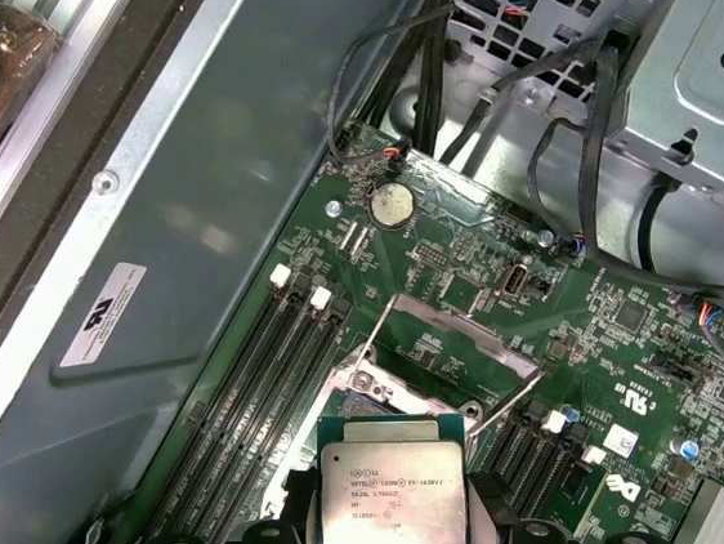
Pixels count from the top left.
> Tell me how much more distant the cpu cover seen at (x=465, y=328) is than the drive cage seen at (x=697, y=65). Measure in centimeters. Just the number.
7.2
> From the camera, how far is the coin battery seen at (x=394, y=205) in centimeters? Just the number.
23.9
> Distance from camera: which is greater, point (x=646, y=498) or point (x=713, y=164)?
point (x=646, y=498)
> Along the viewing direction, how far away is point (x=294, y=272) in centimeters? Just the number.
23.8
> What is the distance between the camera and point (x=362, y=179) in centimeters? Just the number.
24.5
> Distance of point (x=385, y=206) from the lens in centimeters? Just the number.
23.9
